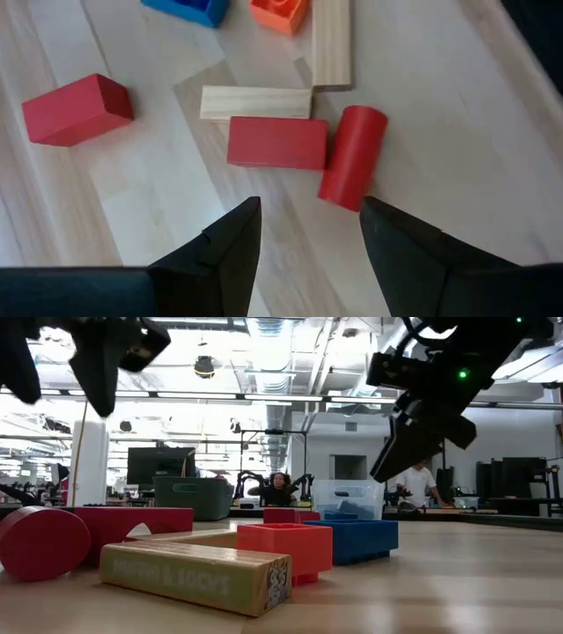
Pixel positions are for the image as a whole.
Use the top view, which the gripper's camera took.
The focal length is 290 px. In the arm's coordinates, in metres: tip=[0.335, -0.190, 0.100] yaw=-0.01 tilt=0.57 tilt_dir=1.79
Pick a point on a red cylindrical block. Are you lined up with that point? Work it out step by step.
Red cylindrical block: pixel (353, 158)
Where the gripper would land: (317, 215)
Error right in the picture ≈ 0.022 m
Error up in the picture ≈ 0.032 m
Picture right, in the arm's axes = (cos(yaw), sin(yaw)) = (cos(-0.01), sin(-0.01)) = (1.000, -0.010)
Picture up, in the arm's axes = (-sin(yaw), cos(yaw)) = (0.010, 1.000)
Move = error right * picture right + error up * picture up = 0.022 * (1.000, -0.010) + 0.032 * (0.010, 1.000) = (0.022, 0.032) m
Goal = tip + move = (0.335, -0.190) + (0.022, 0.032) = (0.357, -0.158) m
Length of the move = sqrt(0.022^2 + 0.032^2) = 0.039 m
Lined up (within 0.02 m)? 0.039 >= 0.02, so no
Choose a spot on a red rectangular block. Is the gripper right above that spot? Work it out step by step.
Red rectangular block: pixel (276, 143)
Where the gripper would land: (317, 215)
Error right in the picture ≈ -0.022 m
Error up in the picture ≈ 0.042 m
Picture right, in the arm's axes = (cos(yaw), sin(yaw)) = (cos(-0.01), sin(-0.01)) = (1.000, -0.010)
Picture up, in the arm's axes = (-sin(yaw), cos(yaw)) = (0.010, 1.000)
Move = error right * picture right + error up * picture up = -0.022 * (1.000, -0.010) + 0.042 * (0.010, 1.000) = (-0.022, 0.042) m
Goal = tip + move = (0.335, -0.190) + (-0.022, 0.042) = (0.313, -0.148) m
Length of the move = sqrt((-0.022)^2 + 0.042^2) = 0.047 m
Lined up (within 0.02 m)? 0.047 >= 0.02, so no
